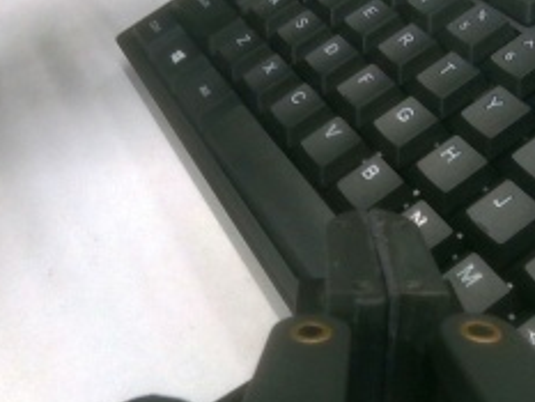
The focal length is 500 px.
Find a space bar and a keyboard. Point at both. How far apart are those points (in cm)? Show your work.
Space bar: pixel (285, 203), depth ≈ 13.7 cm
Keyboard: pixel (409, 76), depth ≈ 15.0 cm
Gap across the image ≈ 5.3 cm
Depth gap = 15.0 - 13.7 = 1.3 cm
Total distance = sqrt(gap across the image^2 + depth gap^2) = sqrt(5.3^2 + 1.3^2) = 5.5 cm
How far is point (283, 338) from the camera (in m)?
0.067
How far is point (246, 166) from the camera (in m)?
0.147
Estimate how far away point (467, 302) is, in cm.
10.9
